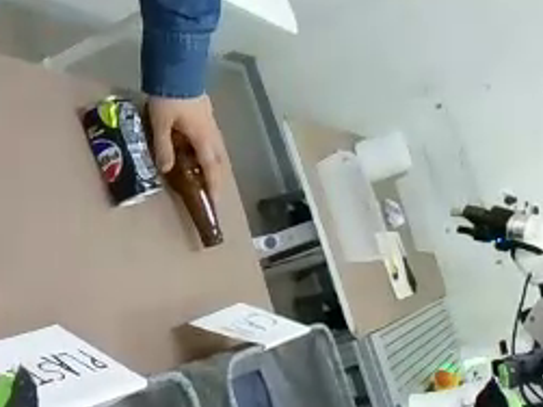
The width of the black can is 2.2 inches.
The longest side of the black can is approximately 4.4 inches.
The image puts the brown bottle at a depth of 36.7 inches.
The actual distance between the brown bottle at pixel (x=184, y=178) and the black can at pixel (x=113, y=122) is close to 5.8 inches.
Measured from the camera, the black can is 32.1 inches away.
